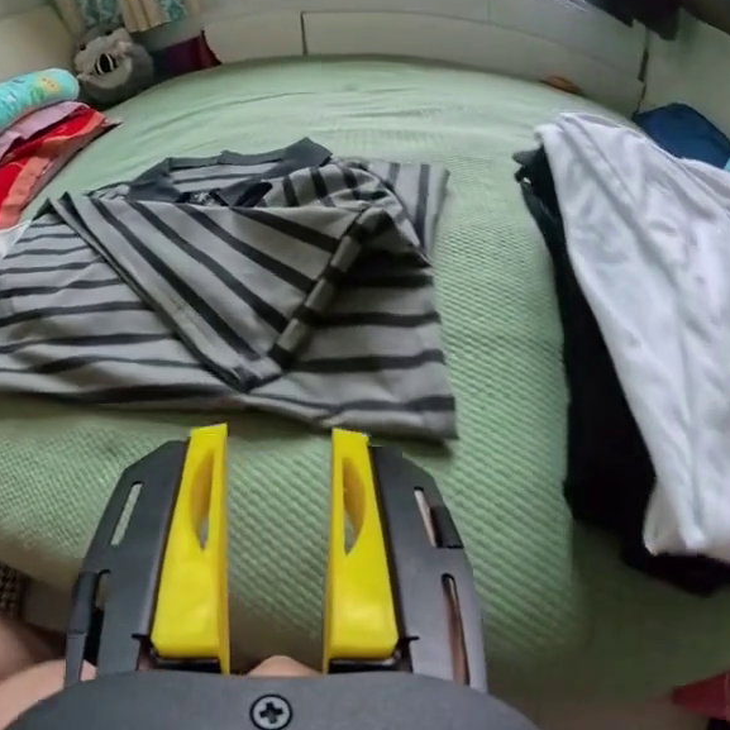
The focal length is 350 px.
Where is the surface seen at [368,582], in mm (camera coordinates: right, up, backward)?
(2, -44, -64)

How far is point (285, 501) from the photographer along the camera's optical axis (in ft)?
0.561

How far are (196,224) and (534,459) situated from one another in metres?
0.320

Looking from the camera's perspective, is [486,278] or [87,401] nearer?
[87,401]

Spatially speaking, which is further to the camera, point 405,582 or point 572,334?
point 572,334

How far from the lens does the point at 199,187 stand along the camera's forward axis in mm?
353

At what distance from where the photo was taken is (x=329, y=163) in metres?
0.366

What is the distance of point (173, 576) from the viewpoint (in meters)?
0.055

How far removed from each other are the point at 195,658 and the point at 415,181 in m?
0.377

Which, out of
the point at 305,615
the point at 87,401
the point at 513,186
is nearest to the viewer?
the point at 305,615

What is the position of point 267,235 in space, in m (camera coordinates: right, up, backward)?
(-0.073, 0.105, -0.272)

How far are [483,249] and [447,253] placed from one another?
0.034m

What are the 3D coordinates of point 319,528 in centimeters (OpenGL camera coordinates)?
(-2.1, -8.1, -16.3)

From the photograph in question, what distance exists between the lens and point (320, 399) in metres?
0.204

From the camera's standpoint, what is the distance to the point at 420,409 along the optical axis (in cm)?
19.2

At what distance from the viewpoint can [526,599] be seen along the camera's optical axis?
14.7 centimetres

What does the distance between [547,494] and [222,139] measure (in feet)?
1.842

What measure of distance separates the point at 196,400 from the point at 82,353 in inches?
4.97

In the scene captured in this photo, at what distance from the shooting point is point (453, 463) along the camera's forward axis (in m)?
0.188

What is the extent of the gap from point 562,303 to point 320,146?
30.3 cm

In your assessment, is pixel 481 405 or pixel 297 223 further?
pixel 297 223

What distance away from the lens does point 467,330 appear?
0.244m

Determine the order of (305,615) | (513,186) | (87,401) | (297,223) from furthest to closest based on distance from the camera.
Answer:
(513,186)
(297,223)
(87,401)
(305,615)
